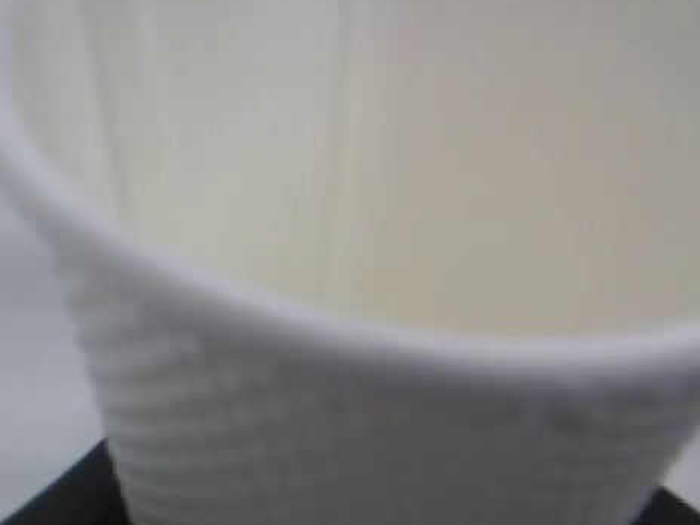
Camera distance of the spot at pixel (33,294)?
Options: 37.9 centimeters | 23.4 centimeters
23.4 centimeters

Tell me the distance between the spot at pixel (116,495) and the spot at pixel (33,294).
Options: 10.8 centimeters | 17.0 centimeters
17.0 centimeters

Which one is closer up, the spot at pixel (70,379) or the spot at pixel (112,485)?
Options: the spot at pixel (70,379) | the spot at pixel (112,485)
the spot at pixel (112,485)

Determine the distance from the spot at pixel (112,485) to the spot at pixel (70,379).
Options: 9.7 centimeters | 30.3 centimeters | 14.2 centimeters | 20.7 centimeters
14.2 centimeters

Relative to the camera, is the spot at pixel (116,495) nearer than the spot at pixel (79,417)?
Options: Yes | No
Yes

